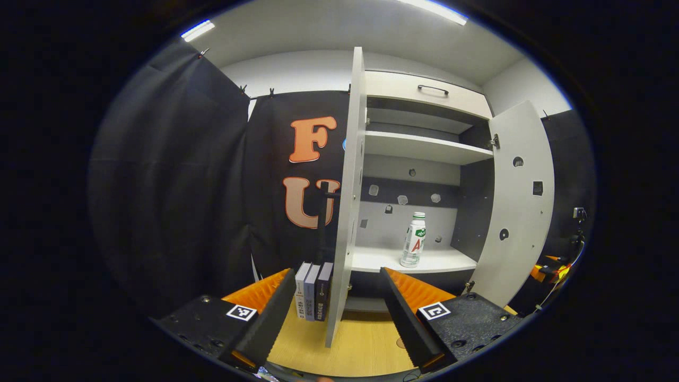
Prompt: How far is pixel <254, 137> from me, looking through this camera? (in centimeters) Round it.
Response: Roughly 93 centimeters

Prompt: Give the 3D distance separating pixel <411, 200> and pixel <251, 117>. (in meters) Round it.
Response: Roughly 1.14 meters

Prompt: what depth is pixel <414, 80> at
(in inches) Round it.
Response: Roughly 17 inches

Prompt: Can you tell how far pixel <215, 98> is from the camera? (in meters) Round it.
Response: Roughly 0.60 meters

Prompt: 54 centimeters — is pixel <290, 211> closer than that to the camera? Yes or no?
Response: No

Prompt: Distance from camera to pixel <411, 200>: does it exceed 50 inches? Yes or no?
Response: No

